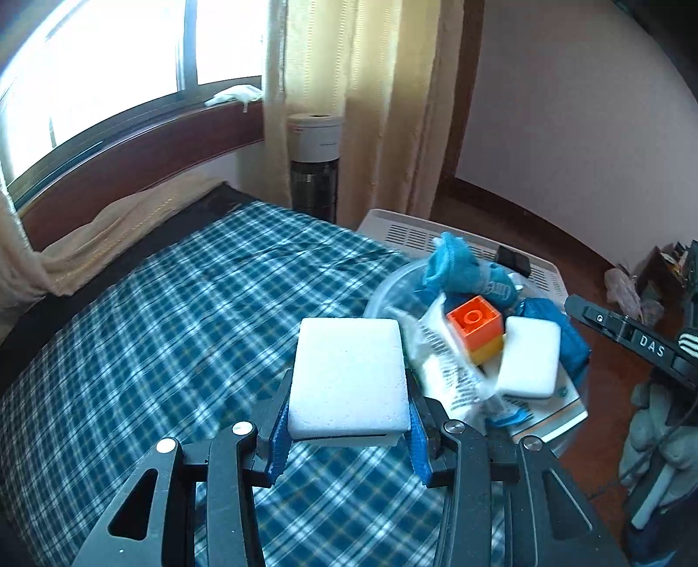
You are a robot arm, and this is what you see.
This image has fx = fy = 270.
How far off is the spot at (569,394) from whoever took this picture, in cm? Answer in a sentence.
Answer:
Measured from the camera, the spot at (569,394) is 14.6 cm away.
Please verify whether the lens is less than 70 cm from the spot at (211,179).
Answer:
yes
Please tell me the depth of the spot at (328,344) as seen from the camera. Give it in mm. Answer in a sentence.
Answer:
The camera is separated from the spot at (328,344) by 110 mm.
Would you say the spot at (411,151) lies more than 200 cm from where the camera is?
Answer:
no
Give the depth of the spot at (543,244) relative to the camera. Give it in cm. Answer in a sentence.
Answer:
Measured from the camera, the spot at (543,244) is 184.1 cm away.
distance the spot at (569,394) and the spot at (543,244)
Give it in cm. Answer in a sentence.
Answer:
The spot at (569,394) and the spot at (543,244) are 234.3 cm apart.
